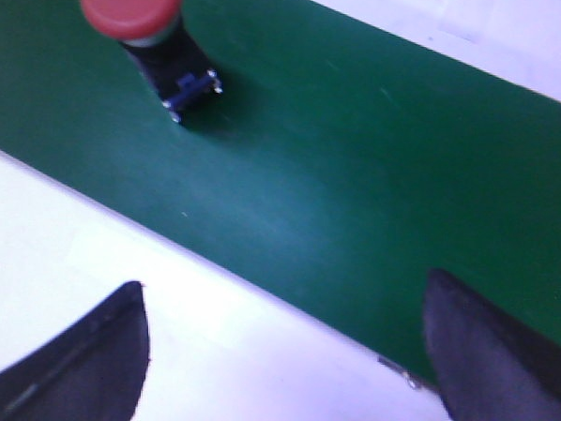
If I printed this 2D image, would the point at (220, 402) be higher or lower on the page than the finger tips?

lower

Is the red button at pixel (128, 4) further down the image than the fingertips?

no

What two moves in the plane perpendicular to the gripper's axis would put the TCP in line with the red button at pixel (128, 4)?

left by 0.056 m; up by 0.074 m

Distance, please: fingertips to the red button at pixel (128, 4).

roughly 0.124 m

